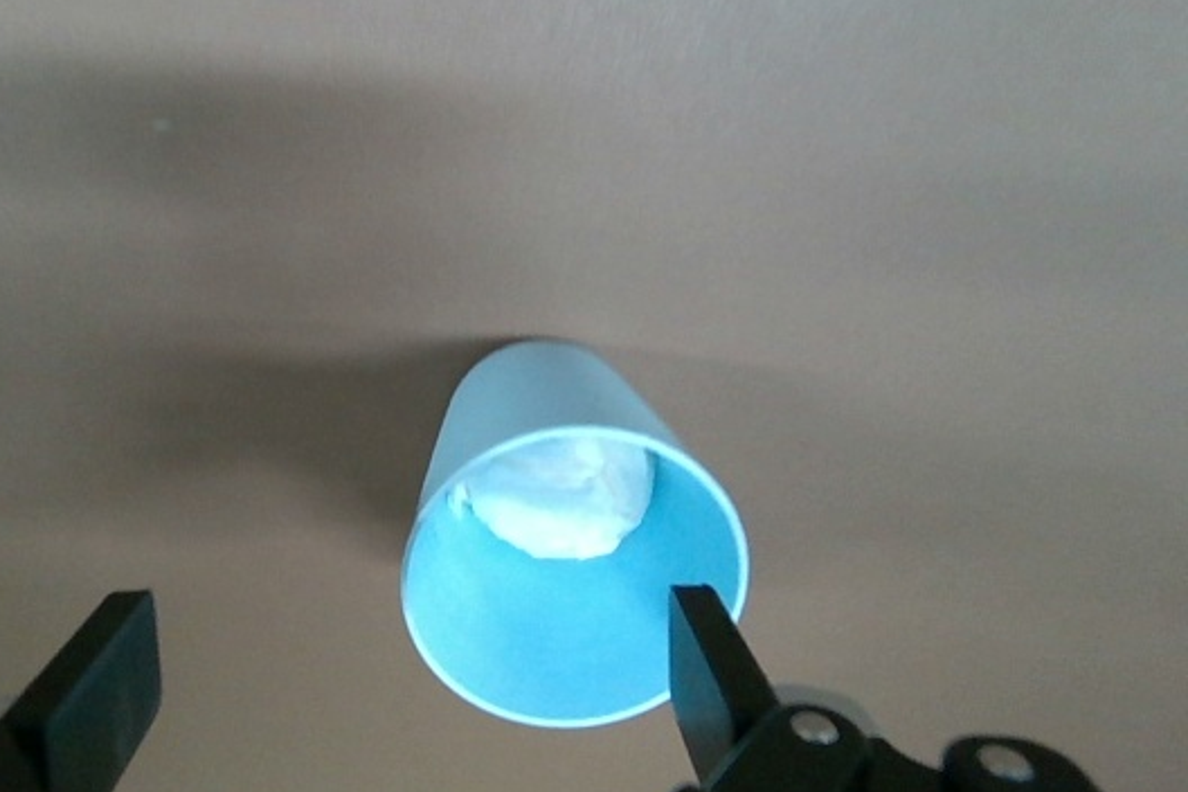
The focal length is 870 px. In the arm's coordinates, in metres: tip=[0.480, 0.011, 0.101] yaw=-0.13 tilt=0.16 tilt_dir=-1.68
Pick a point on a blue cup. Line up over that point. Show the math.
Blue cup: pixel (554, 644)
Where the gripper would land: (422, 526)
Gap right in the image ≈ 0.031 m
Gap up in the image ≈ -0.046 m
Image right, in the arm's axes = (cos(yaw), sin(yaw)) = (cos(-0.13), sin(-0.13)) = (0.992, -0.130)
Image up, in the arm's axes = (-sin(yaw), cos(yaw)) = (0.130, 0.992)
Move = gap right · image right + gap up · image up = 0.031 · (0.992, -0.130) + (-0.046) · (0.130, 0.992) = (0.025, -0.050) m
New position = tip + move = (0.480, 0.011) + (0.025, -0.050) = (0.505, -0.039) m
Length of the move = √(0.025² + (-0.050)²) = 0.056 m
Lined up to begin with (within 0.02 m)? 0.056 ≥ 0.02, so no
